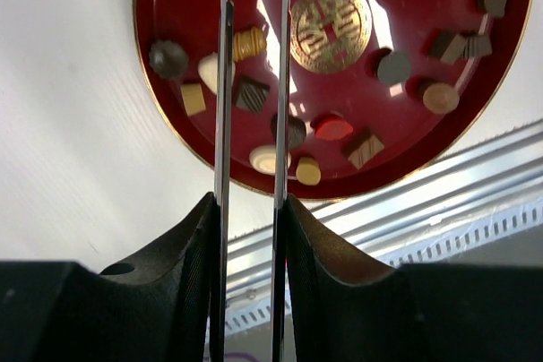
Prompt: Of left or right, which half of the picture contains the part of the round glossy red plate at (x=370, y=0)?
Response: right

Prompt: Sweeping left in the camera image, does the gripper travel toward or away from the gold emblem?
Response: away from

